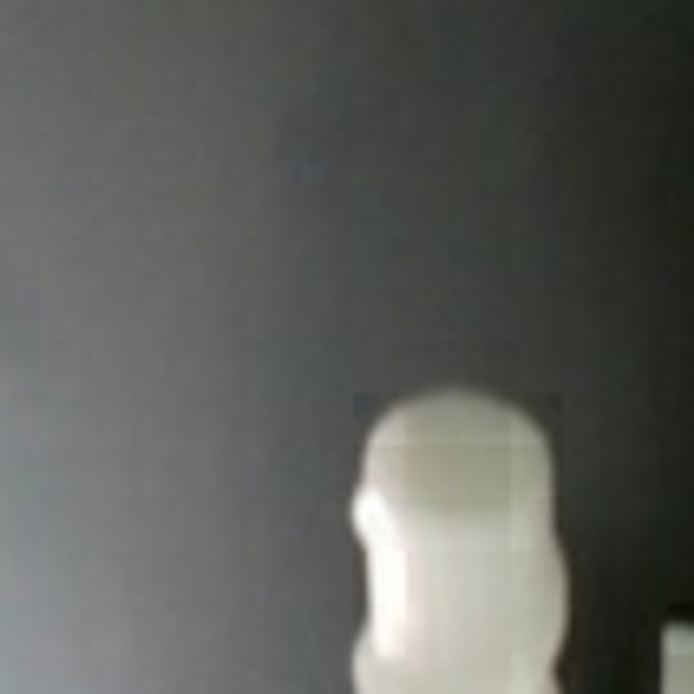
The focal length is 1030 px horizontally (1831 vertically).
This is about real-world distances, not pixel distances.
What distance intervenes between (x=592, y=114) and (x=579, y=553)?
25mm

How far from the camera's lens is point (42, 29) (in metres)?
0.099

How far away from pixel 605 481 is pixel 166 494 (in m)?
0.044

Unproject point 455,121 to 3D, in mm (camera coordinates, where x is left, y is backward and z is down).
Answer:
(-10, -92, -11)

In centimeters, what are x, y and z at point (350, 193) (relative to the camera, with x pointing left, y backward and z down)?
(0.0, -9.6, -0.8)

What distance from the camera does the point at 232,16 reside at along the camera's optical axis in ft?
0.310

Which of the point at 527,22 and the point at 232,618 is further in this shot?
the point at 232,618

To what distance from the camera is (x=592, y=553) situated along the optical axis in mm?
98

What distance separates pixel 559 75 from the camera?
8.9 centimetres

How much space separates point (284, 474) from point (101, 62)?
0.089ft

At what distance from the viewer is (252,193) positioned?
9.8 centimetres

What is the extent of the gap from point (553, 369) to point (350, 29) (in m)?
0.025

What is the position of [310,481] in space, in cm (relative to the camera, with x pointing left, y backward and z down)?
(0.4, -10.3, 0.7)

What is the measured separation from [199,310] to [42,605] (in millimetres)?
28

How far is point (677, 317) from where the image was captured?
3.58 inches

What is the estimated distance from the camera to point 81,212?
0.335 feet

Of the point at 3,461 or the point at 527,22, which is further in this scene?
the point at 3,461

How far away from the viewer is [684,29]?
8.6 centimetres

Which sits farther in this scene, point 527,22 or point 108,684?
point 108,684

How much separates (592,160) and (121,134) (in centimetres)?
4.3

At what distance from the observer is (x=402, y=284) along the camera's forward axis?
0.096 metres
